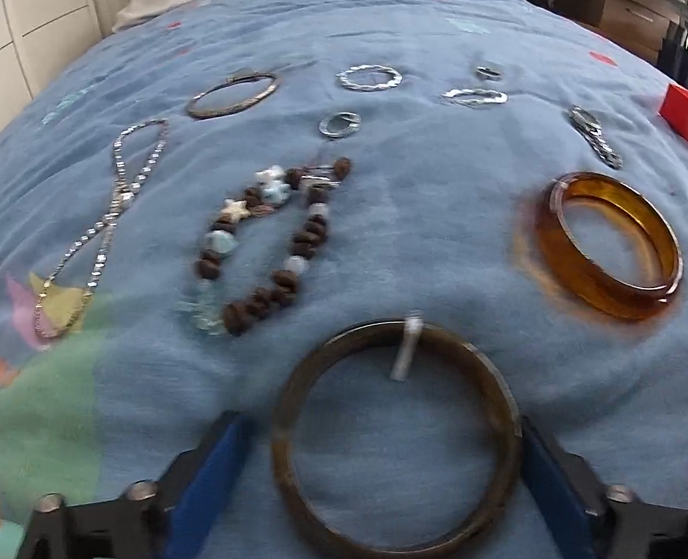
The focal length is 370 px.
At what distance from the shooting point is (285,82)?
0.231 metres

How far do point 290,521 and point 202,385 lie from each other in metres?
0.049

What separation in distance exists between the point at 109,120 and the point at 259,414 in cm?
28.6

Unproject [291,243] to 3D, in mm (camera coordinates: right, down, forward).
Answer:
(-19, -14, 135)

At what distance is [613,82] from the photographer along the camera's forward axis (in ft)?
0.879

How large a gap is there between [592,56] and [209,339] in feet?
1.811

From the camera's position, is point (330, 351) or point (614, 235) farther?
point (614, 235)

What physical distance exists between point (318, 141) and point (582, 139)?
0.154 metres

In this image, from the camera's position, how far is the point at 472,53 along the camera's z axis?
0.266 metres

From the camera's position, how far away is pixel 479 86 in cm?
21.5

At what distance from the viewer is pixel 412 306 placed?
0.117m

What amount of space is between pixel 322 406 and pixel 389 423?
0.065 ft

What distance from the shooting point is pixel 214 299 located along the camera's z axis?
0.124 meters

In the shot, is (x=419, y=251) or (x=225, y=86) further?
(x=225, y=86)

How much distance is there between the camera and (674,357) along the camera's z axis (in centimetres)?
9.2

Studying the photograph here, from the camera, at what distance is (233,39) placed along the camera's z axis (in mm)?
343

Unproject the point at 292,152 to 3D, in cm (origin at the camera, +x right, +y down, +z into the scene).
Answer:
(-2.6, -6.3, 17.3)

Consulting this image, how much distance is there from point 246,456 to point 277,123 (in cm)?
17.2

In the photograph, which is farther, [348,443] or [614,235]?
[614,235]

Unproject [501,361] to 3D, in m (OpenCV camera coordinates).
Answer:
(0.048, 0.025, 0.103)

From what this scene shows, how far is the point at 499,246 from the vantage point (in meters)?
0.129

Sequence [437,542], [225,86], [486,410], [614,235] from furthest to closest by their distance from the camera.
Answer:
[225,86]
[614,235]
[486,410]
[437,542]

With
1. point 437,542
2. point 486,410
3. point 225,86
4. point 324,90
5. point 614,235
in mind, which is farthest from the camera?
point 225,86
